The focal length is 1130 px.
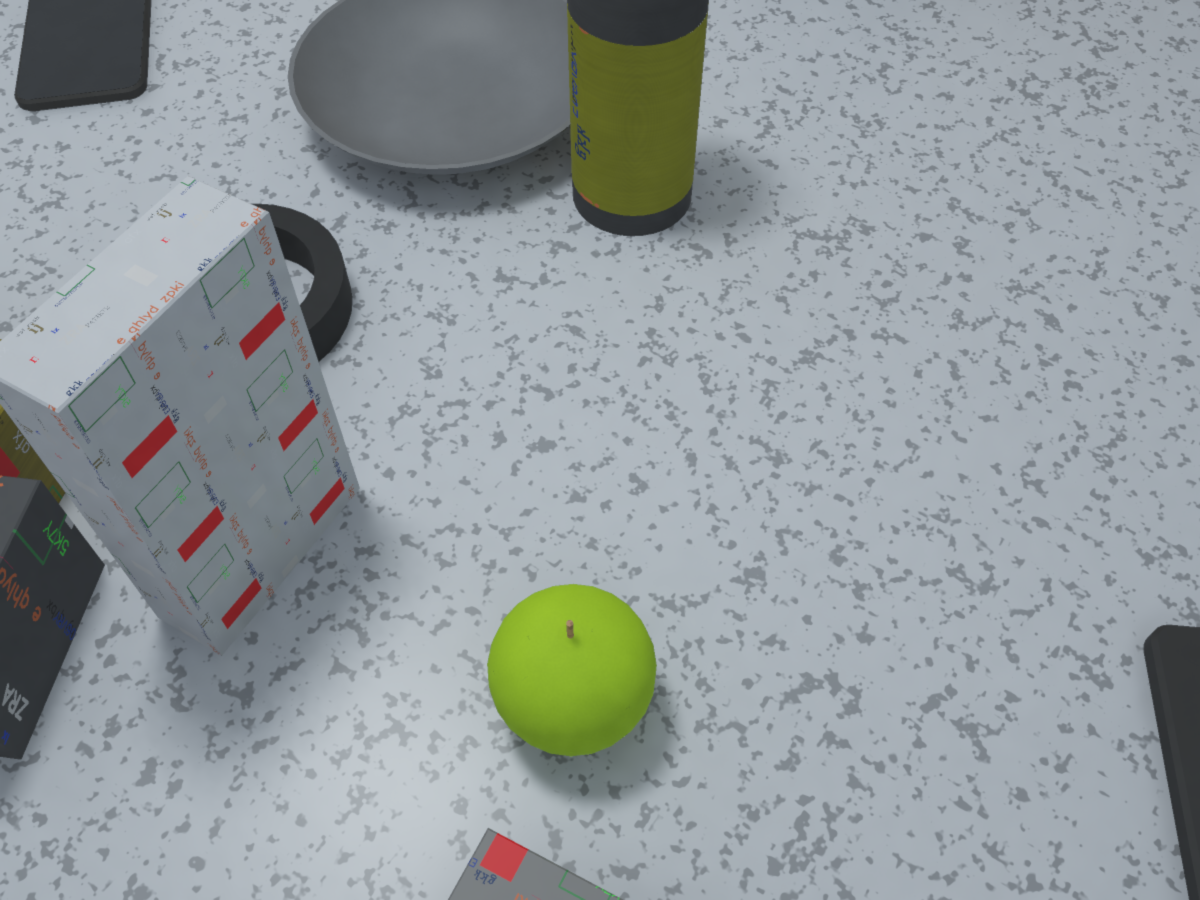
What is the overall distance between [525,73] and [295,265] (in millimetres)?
190

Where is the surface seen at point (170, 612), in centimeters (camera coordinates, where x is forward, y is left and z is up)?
(45.6, 17.3, -6.6)

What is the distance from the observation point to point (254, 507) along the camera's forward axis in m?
0.442

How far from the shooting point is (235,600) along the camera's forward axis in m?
0.459

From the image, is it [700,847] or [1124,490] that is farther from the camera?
[1124,490]

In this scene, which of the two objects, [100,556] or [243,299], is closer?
[243,299]

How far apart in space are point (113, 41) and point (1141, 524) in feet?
2.076

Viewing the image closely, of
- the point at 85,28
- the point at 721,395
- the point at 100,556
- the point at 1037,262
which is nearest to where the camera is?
the point at 100,556

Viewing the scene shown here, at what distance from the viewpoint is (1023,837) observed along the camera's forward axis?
42.7 cm

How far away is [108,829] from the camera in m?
0.429

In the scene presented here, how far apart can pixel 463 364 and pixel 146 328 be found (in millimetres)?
222

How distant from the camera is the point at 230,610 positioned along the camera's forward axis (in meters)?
0.458

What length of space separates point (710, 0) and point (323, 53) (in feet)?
0.811

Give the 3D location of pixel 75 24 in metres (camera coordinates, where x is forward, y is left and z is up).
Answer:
(0.695, 0.323, 0.262)

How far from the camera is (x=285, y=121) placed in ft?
2.155

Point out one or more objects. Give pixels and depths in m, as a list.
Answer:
- bowl (435, 81): 0.671 m

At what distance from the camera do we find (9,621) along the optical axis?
42.5 cm

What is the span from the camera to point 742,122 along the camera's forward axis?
2.152 feet
